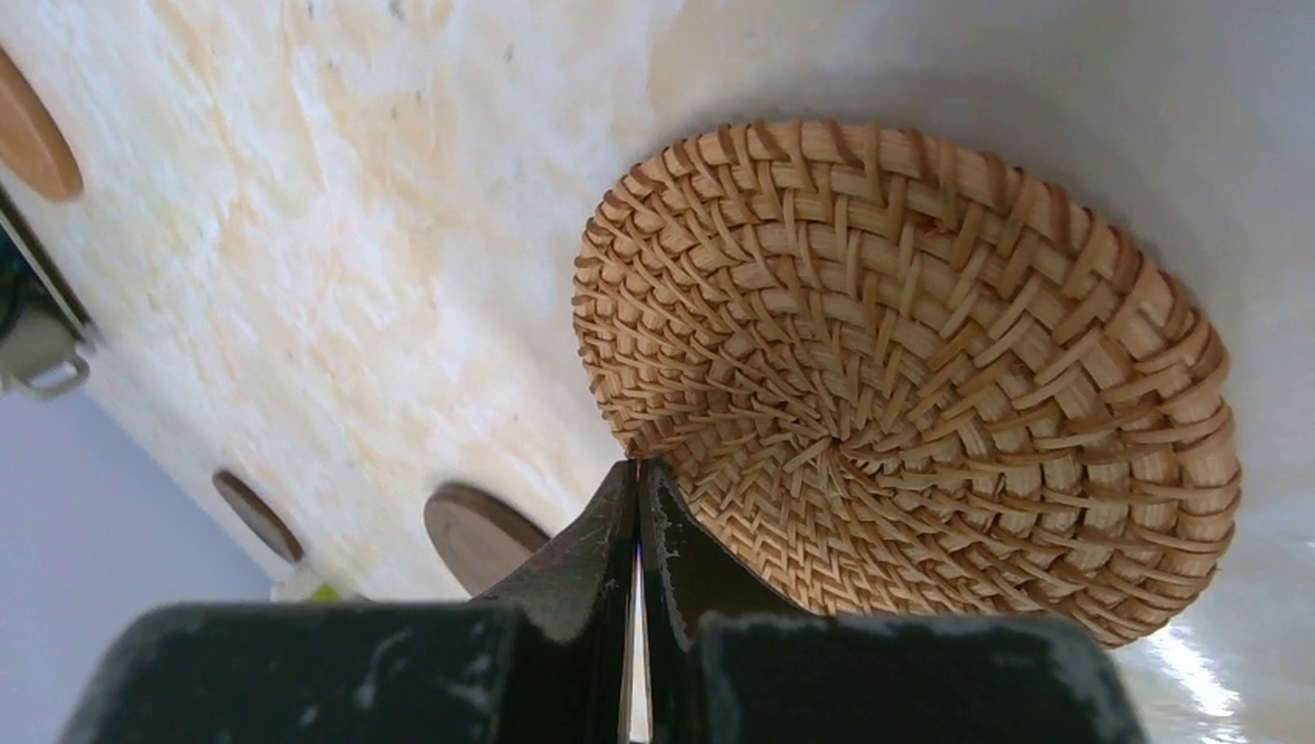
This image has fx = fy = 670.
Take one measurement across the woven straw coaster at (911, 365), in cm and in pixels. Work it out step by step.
Real size ≈ 10.2 cm
Edges: (578, 338), (1230, 413)
Apparent size = √((1230 − 578)² + (413 − 338)²) = 656 px
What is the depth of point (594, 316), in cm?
13.0
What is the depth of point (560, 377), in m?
0.159
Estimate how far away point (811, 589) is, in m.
0.130
